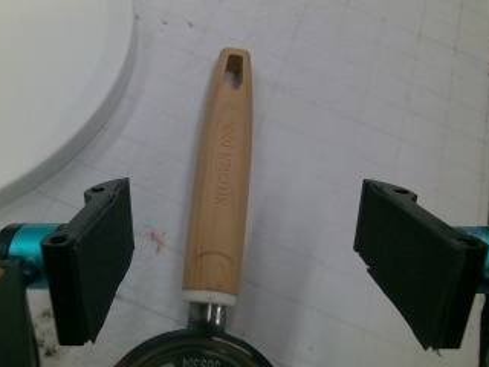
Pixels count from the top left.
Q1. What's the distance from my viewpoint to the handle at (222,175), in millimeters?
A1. Roughly 136 mm.

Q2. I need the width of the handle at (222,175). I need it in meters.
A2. Roughly 0.022 m.

